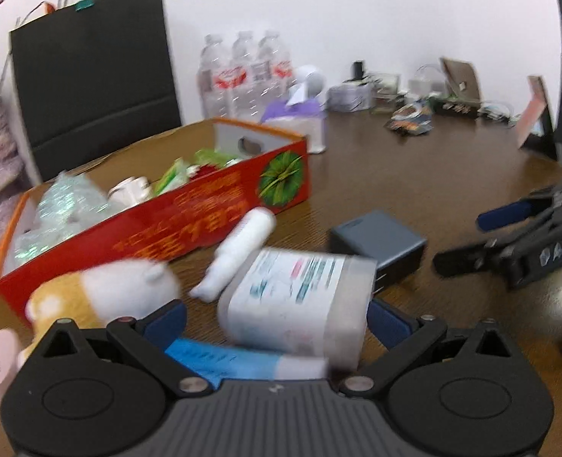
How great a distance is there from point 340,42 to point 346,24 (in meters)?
0.063

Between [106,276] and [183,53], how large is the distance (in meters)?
0.474

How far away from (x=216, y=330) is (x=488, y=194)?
34.9 cm

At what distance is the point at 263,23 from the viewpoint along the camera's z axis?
507 millimetres

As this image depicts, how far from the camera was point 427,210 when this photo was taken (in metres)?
0.273

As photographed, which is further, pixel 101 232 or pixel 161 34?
pixel 161 34

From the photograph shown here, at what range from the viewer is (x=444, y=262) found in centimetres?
16.4

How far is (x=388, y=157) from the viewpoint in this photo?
1.300 ft

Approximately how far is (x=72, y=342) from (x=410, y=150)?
479 mm

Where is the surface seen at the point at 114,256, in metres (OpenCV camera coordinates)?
(-0.129, 0.021, 0.193)

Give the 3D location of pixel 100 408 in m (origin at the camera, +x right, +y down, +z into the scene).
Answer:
(-0.038, 0.038, 0.042)

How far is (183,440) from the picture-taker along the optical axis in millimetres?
39

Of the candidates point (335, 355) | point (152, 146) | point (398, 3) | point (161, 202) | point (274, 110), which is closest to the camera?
point (335, 355)

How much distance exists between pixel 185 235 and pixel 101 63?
30.1cm

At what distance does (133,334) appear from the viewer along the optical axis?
0.259ft

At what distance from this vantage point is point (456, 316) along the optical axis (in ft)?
0.535

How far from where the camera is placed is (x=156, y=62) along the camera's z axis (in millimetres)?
337

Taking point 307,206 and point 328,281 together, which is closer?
point 328,281

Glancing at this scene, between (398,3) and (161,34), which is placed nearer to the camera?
(161,34)

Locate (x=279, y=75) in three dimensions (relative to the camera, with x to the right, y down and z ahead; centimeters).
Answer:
(-0.2, -32.1, 53.6)

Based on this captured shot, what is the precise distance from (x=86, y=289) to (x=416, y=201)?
31.8 cm

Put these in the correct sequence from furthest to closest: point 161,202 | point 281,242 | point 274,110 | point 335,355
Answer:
point 274,110 → point 281,242 → point 161,202 → point 335,355

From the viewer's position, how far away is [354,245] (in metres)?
0.191
